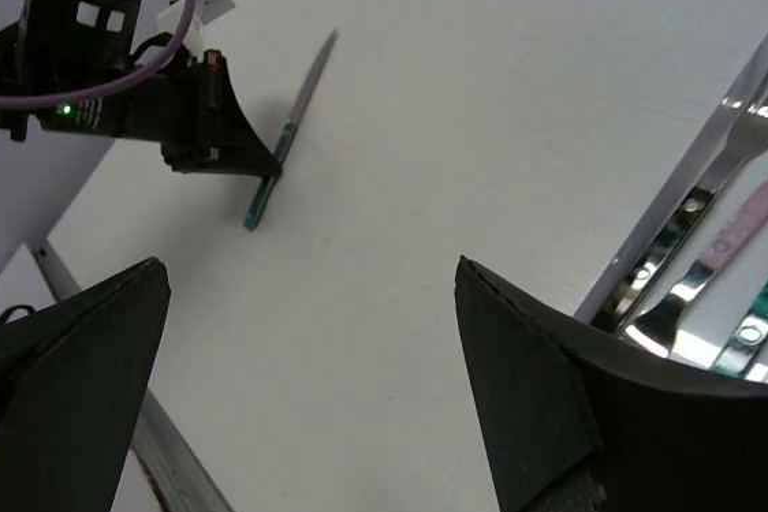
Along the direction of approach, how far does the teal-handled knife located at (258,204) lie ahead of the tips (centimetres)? 25
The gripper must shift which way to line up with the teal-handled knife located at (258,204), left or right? left
